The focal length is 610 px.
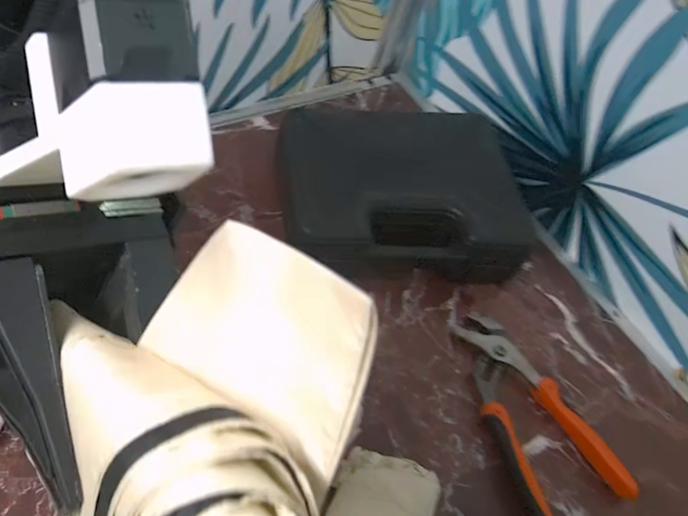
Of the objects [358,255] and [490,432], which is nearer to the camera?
[490,432]

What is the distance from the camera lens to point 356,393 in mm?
165

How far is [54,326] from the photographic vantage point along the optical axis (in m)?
0.179

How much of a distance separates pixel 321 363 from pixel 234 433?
0.104 feet

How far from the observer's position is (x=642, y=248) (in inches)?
29.20

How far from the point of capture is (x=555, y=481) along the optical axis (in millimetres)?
602

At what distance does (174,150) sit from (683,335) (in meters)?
0.684

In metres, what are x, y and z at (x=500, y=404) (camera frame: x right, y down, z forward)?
(0.128, 0.125, 0.613)

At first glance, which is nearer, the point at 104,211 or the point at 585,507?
the point at 104,211

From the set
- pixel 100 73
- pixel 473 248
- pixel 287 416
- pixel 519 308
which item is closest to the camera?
pixel 100 73

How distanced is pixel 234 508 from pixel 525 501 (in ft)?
1.571

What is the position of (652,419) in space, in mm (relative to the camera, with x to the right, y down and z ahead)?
(262, 143, 672)

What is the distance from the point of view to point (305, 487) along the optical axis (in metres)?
0.149

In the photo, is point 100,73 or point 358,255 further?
point 358,255

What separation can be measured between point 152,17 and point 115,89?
0.020 m

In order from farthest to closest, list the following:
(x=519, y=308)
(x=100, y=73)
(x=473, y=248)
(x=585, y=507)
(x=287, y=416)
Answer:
(x=519, y=308) > (x=473, y=248) > (x=585, y=507) > (x=287, y=416) > (x=100, y=73)

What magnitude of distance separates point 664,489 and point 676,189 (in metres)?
0.256

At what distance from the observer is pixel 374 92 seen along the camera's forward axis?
0.900 m

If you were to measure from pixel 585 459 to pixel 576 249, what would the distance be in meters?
0.250

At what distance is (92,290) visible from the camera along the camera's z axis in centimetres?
22.2

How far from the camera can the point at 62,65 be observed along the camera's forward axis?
0.144 metres

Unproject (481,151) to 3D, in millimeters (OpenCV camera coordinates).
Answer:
(130, -101, 750)

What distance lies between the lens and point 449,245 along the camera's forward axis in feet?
2.243
